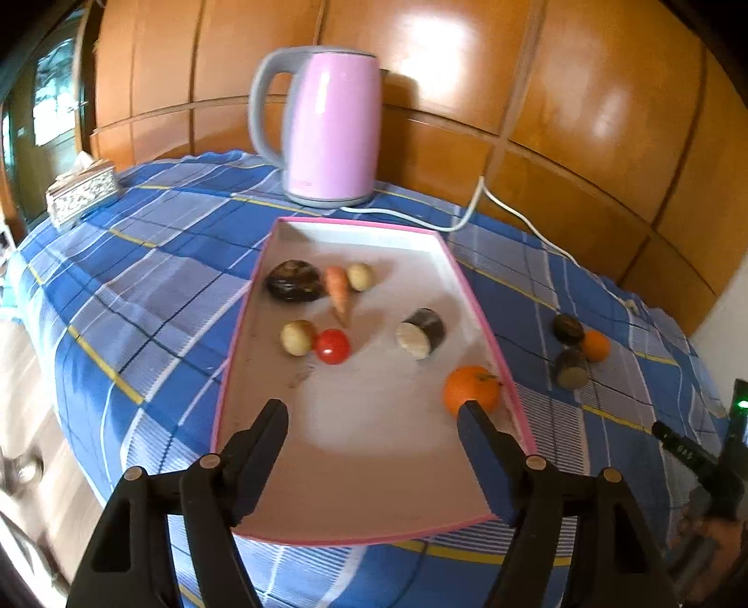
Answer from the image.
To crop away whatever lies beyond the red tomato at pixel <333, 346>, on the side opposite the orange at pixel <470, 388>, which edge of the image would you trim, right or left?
Left.
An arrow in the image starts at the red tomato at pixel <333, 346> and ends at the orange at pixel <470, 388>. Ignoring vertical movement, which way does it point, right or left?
Right.
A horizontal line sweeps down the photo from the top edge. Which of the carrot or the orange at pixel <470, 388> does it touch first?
The carrot.
